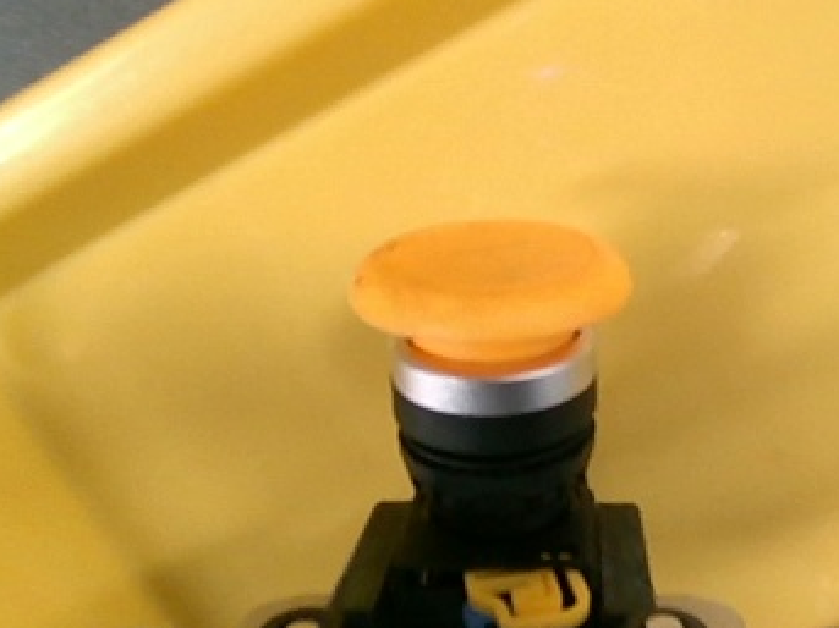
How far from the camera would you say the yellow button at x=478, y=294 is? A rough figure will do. about 13 cm
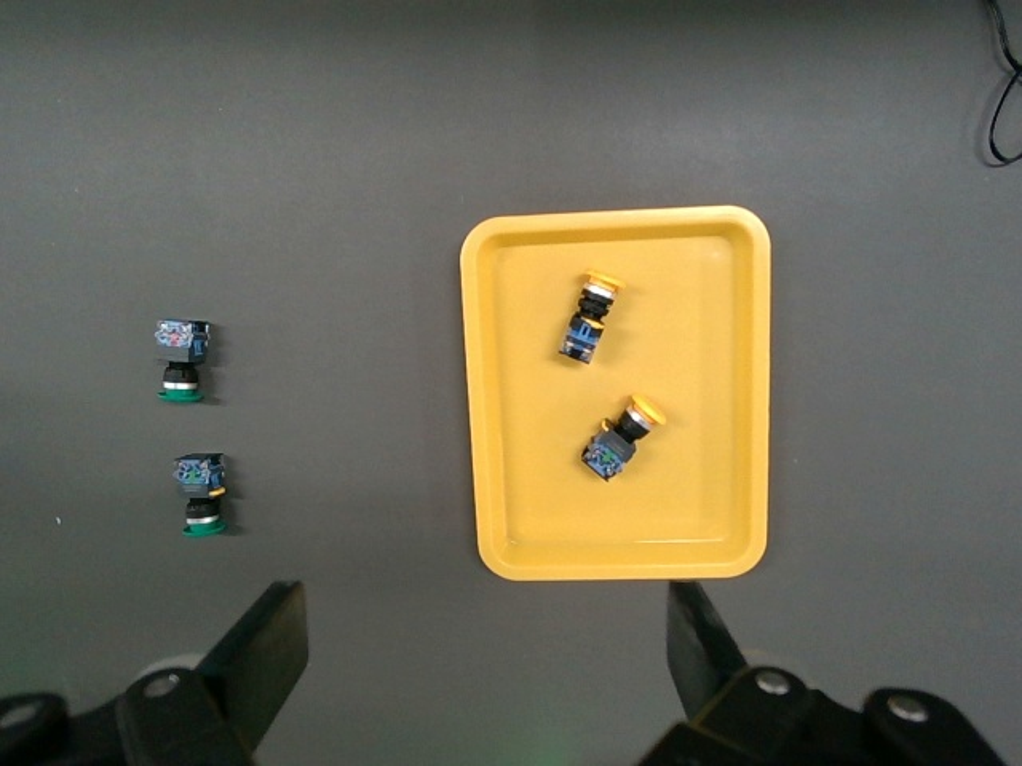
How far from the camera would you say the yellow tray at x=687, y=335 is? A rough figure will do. about 56 cm
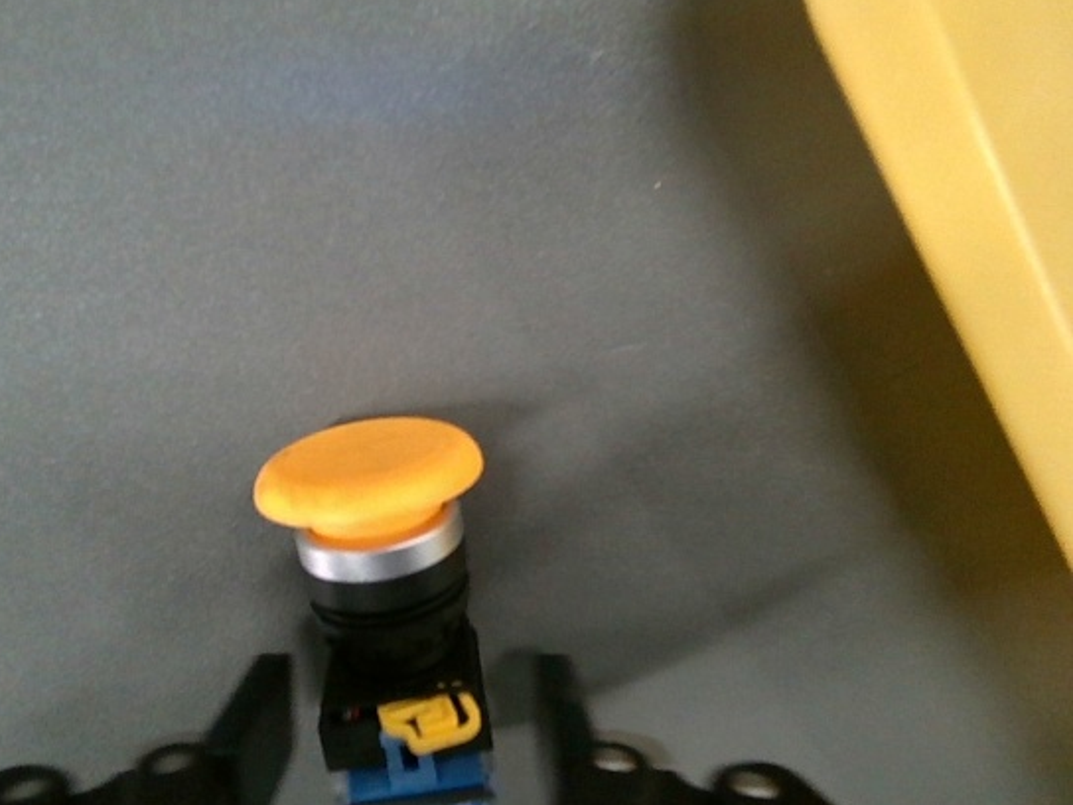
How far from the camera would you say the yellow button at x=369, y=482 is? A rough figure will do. about 12 cm
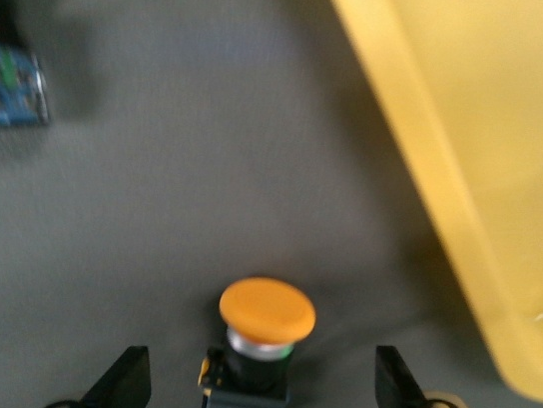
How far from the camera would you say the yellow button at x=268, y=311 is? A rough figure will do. about 15 cm
